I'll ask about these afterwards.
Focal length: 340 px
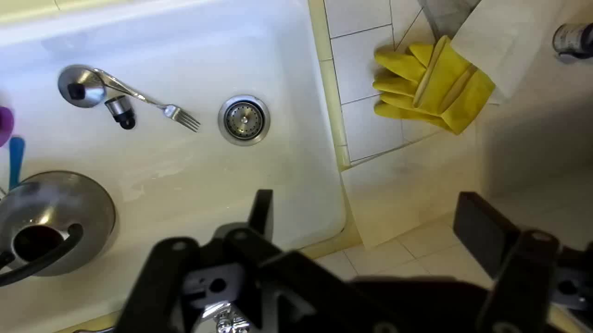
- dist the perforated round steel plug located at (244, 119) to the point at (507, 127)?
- 21 inches
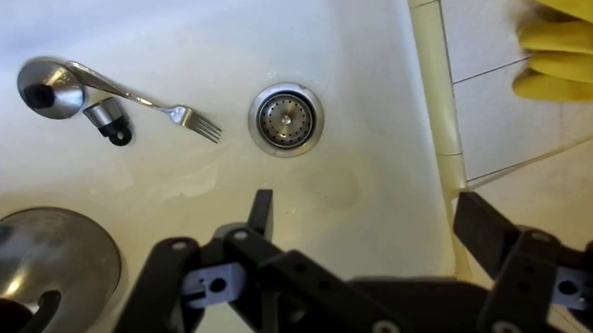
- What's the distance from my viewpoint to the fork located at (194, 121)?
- 19 inches
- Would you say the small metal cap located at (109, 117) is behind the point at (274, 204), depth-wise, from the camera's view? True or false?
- false
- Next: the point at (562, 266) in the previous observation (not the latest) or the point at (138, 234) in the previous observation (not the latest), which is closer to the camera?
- the point at (562, 266) in the previous observation (not the latest)
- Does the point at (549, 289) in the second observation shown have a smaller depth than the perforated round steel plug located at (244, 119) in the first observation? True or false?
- true
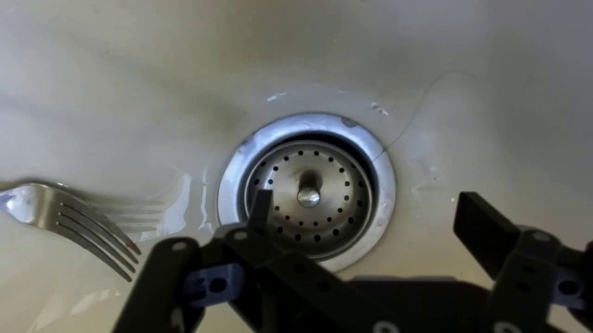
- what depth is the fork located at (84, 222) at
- 7 inches
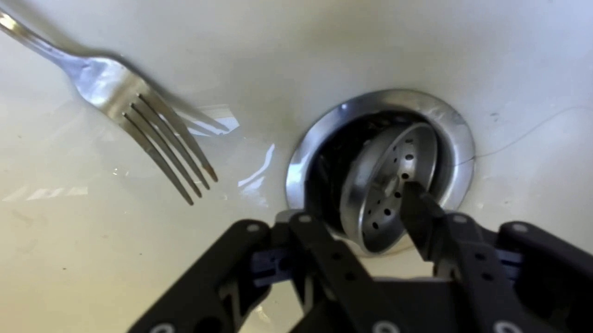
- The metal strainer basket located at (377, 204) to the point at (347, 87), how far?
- 3 inches
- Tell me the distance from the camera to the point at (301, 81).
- 6 inches
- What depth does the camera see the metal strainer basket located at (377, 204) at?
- 8 inches
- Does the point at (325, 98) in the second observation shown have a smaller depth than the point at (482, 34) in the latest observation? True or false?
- false
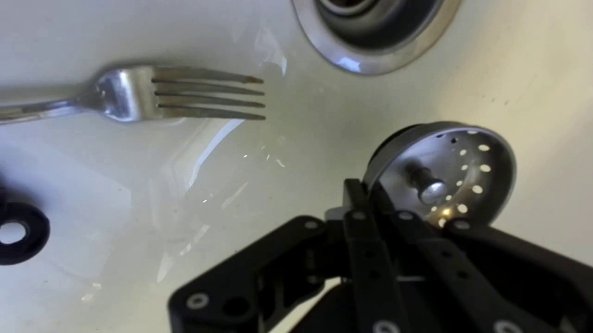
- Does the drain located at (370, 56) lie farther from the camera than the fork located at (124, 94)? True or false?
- true
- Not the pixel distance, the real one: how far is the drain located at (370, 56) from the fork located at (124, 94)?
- 5 inches
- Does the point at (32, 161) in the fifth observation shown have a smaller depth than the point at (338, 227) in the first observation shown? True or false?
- true
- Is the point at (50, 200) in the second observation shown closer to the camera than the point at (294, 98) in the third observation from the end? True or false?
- false
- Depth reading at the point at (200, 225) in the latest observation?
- 8 inches
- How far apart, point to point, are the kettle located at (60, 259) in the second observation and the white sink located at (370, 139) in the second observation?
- 18 inches
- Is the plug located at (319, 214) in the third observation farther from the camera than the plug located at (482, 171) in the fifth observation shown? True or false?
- true
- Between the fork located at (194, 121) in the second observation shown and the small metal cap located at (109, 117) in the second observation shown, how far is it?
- 4 inches
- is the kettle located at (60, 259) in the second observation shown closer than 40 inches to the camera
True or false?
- true
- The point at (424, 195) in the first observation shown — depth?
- 28 inches
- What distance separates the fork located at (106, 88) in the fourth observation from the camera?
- 6 inches
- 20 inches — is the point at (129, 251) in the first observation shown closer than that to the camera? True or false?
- false
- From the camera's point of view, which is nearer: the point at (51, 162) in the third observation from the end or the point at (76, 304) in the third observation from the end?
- the point at (51, 162) in the third observation from the end
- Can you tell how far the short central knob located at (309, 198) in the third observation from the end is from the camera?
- 8 inches
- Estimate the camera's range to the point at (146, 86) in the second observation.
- 18 inches
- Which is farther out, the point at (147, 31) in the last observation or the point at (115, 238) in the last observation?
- the point at (115, 238) in the last observation
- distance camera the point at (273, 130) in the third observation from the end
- 7 inches
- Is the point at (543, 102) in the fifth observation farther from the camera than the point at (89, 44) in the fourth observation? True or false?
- true
